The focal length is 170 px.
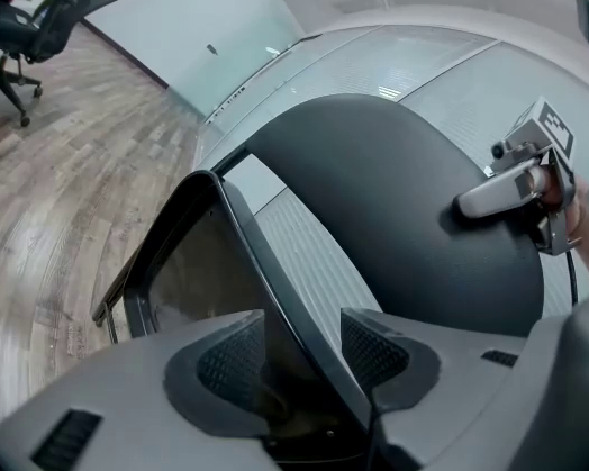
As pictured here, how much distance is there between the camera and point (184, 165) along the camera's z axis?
1.393 meters

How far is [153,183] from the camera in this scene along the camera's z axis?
95.6cm

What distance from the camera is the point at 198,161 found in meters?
1.495

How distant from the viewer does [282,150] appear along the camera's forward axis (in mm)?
200

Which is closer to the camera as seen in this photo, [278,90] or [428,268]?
[428,268]

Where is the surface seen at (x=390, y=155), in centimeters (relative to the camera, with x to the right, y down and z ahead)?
(10.6, -8.8, 16.0)

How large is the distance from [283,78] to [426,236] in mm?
1820

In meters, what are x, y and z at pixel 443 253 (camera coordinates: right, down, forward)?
(0.136, 0.018, 0.124)

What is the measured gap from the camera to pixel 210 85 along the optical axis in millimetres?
2135

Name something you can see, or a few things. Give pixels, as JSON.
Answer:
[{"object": "flat seat panel", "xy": [187, 279]}]

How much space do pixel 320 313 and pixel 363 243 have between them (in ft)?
1.083

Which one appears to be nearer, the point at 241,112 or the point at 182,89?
the point at 241,112

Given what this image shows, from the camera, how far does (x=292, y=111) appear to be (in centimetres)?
21.0

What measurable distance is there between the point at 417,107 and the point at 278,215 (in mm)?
664

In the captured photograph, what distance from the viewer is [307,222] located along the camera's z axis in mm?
547

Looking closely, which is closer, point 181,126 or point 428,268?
point 428,268

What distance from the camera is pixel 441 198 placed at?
135 mm

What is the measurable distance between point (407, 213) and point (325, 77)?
3.975 ft
